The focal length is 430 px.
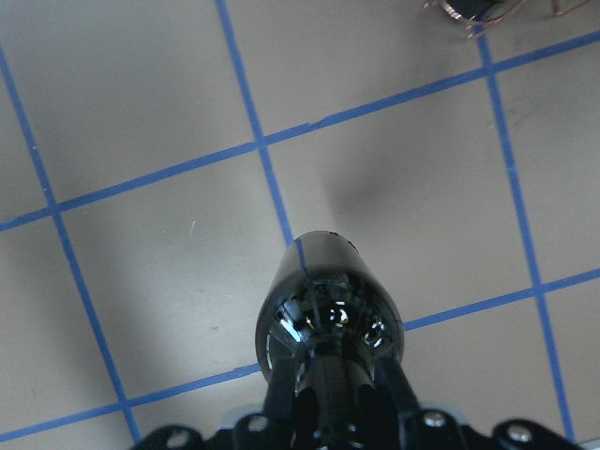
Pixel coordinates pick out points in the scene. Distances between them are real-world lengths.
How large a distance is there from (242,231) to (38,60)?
0.281 meters

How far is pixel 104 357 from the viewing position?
19.71 inches

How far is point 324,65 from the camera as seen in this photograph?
44.8cm

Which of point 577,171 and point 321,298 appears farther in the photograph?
point 577,171

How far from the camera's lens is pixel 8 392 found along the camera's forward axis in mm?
512

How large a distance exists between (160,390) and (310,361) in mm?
405

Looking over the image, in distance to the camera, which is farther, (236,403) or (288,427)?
(236,403)

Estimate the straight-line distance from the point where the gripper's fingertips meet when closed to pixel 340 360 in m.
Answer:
0.009

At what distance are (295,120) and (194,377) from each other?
313 millimetres

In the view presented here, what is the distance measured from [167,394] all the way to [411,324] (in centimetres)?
29.2

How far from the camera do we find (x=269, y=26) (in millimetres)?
445

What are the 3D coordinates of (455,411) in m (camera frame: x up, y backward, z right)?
(-0.215, -0.493, 0.170)

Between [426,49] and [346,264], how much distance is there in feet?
1.029

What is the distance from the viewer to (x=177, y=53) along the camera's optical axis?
1.482ft

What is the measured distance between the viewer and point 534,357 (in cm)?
48.2

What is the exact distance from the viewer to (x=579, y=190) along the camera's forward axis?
17.92 inches

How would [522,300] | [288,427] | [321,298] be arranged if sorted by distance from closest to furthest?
[288,427]
[321,298]
[522,300]

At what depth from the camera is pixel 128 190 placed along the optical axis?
1.553 feet

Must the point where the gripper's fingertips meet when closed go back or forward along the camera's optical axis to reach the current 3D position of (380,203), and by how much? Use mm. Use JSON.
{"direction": "forward", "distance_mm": 305}

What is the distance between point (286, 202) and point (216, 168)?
0.084 m

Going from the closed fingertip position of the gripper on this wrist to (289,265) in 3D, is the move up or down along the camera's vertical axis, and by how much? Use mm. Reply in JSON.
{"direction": "up", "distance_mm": 36}

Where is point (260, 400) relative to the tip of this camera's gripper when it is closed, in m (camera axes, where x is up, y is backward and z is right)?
(-0.147, -0.341, -0.063)

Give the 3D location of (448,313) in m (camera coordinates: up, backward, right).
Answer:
(-0.101, -0.478, 0.158)

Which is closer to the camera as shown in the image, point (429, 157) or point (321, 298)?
point (321, 298)

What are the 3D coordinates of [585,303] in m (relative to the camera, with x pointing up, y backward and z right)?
(-0.089, -0.471, 0.306)

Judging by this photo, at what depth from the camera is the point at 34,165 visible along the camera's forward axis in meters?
0.473

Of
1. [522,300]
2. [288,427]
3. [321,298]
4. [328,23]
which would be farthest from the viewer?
[522,300]
